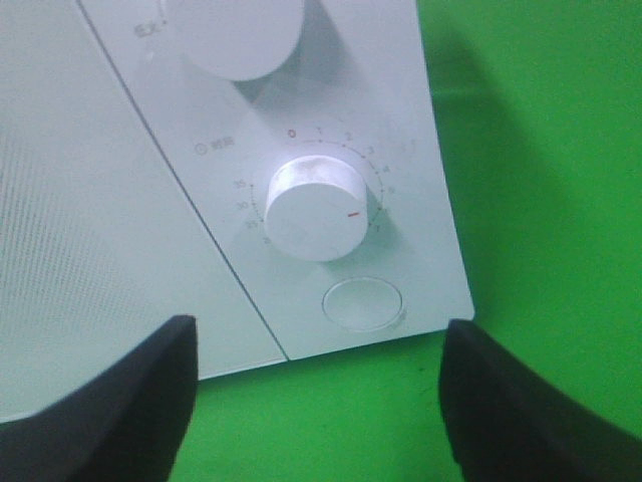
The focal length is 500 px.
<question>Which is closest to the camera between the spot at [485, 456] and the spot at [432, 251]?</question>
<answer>The spot at [485, 456]</answer>
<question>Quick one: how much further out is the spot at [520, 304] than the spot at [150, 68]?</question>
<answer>3.7 inches</answer>
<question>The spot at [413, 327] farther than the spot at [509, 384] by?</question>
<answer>5.3 inches</answer>
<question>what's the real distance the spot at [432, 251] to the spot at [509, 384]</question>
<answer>4.3 inches</answer>
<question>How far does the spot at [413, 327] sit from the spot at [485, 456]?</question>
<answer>5.1 inches</answer>
